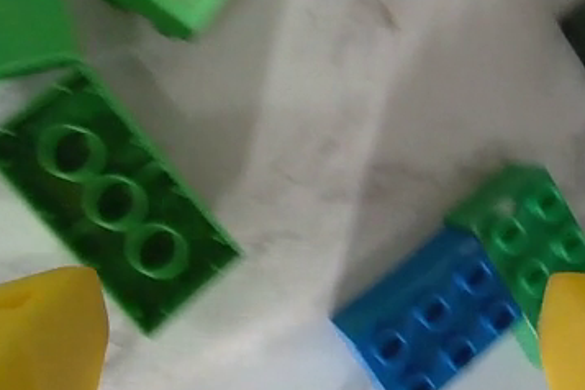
**Question:** Is the blue lego brick near (423, 323) too wide to grasp if the fingers open to 7 cm?
**Answer:** no

**Question:** answer left or right: which way must the blue lego brick near (423, 323) move to be horizontally centred in the image?
**Answer:** left

